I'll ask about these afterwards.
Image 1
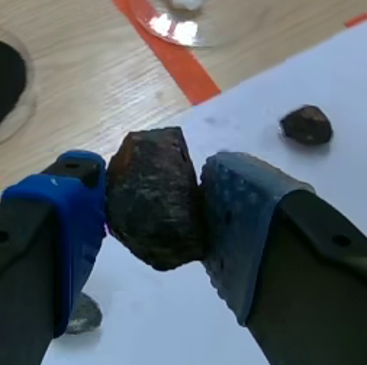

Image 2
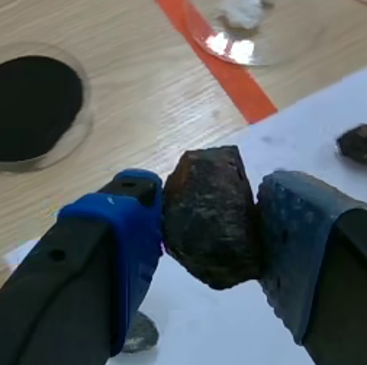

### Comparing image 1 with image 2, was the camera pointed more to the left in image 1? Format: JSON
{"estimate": "no"}

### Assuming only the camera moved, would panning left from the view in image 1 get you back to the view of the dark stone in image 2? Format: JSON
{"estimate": "yes"}

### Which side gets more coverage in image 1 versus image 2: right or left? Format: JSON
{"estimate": "right"}

